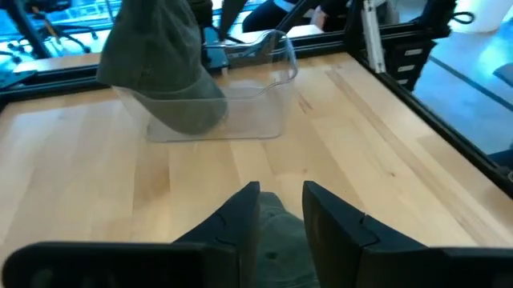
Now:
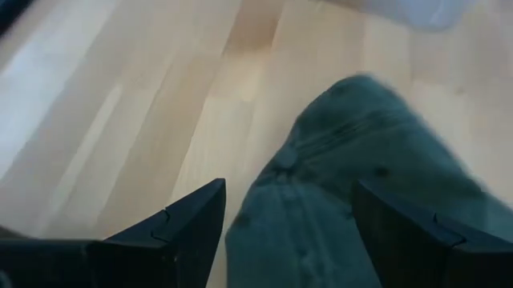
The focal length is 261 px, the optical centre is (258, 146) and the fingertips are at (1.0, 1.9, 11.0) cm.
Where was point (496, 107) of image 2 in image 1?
[329, 173]
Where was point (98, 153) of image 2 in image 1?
out of view
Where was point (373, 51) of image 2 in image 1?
[243, 164]
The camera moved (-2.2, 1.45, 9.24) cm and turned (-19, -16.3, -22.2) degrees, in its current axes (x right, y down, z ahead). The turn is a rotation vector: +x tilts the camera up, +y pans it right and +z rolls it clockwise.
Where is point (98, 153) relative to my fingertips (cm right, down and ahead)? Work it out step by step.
In image 1: out of view, so can't triangulate
Depth: about 22.1 cm
Right of the camera: about -13.8 cm
Down from the camera: about 0.6 cm
Offset = (right, down, depth) - fingertips = (-13.8, 0.6, 22.1) - (1.0, 1.9, 11.0) = (-14.8, -1.3, 11.1) cm
Between the fingers? no
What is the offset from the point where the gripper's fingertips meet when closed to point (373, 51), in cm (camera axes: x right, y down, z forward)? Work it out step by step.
In image 1: (243, 164)
Lens distortion: small
Corrected for the turn = (243, 164) rotated by (19, 16.3, 22.2) degrees = (329, 84)
Disparity in x = 329 - 373 = -44 px
Pixels from centre = 329 - 258 = 71 px
Depth = (focal length * move right - pixels from centre * move ahead) / disparity = (261 * (-2.2) - 71 * 9.24) / (-44) = (-574.2 - 656.04) / (-44) = -1230.24 / (-44) = 28.0 cm
Right of the camera: about 12.5 cm
Down from the camera: about -10.3 cm
Offset = (right, down, depth) - fingertips = (12.5, -10.3, 28.0) - (1.0, 1.9, 11.0) = (11.5, -12.2, 17.0) cm
Between the fingers? no
